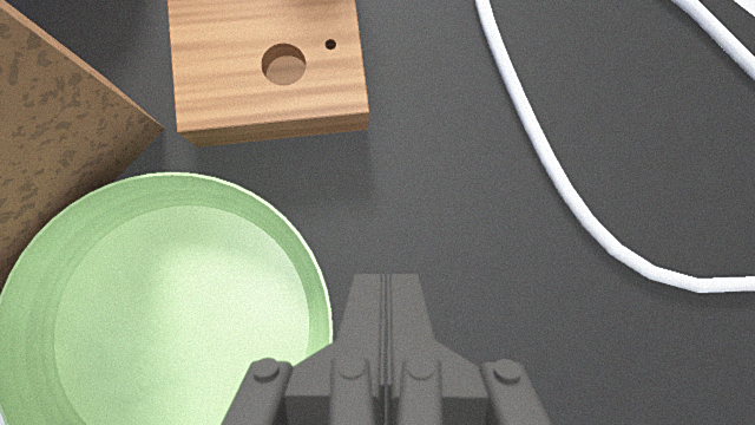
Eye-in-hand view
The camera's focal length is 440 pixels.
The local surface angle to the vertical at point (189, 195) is 30°.
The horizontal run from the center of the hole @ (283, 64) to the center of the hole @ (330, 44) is 22mm.
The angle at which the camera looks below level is 82°.
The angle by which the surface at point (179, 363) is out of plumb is 90°.
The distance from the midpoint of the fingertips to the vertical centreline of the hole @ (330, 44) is 107mm.
